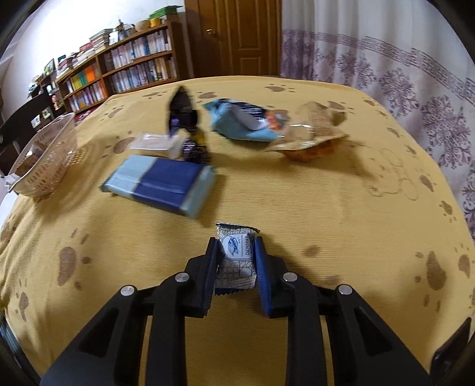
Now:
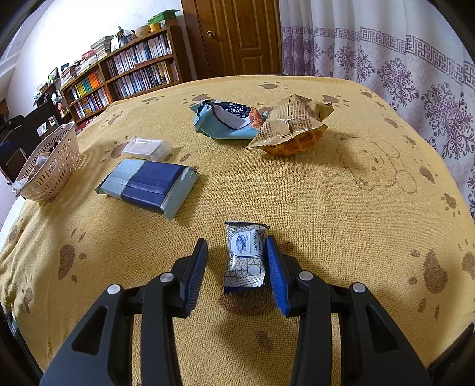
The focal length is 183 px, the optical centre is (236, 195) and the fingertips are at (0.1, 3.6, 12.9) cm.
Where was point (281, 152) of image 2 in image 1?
[299, 156]
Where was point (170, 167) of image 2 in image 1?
[188, 166]
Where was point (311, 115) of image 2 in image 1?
[331, 123]
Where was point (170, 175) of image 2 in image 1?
[189, 174]
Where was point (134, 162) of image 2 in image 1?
[145, 158]
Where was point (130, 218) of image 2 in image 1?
[141, 219]
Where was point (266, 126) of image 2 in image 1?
[287, 130]
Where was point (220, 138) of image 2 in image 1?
[237, 138]
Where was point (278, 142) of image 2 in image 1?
[299, 147]
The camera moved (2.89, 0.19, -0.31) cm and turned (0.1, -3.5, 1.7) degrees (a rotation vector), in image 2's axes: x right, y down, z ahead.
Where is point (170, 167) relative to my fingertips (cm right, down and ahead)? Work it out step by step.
In image 1: (188, 166)
Lens distortion: small
Corrected for the turn = (188, 166) rotated by (-0.1, 3.5, -1.7) degrees = (199, 168)
Shift in x = 199 - 170 = 29 px
Pixels from centre = 199 - 236 = -37 px
Depth = (focal length × move right - pixels from centre × move ahead) / shift = (183 × 2.89 - (-37) × (-0.31)) / 29 = (528.87 - 11.47) / 29 = 517.4 / 29 = 17.8 cm
Right of the camera ≈ -6.8 cm
Down from the camera ≈ -2.9 cm
Offset = (right, down, depth) - fingertips = (-6.8, -2.9, 17.8) - (0.1, 3.6, 12.9) = (-6.9, -6.5, 4.9) cm
Between the fingers? no
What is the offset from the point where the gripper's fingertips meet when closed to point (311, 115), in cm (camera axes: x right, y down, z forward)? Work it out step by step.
In image 1: (331, 123)
Lens distortion: too large to triangulate
Depth by eye ≈ 14.1 cm
Right of the camera ≈ 6.7 cm
Down from the camera ≈ -7.1 cm
Offset = (right, down, depth) - fingertips = (6.7, -7.1, 14.1) - (0.1, 3.6, 12.9) = (6.6, -10.7, 1.2) cm
Between the fingers? no
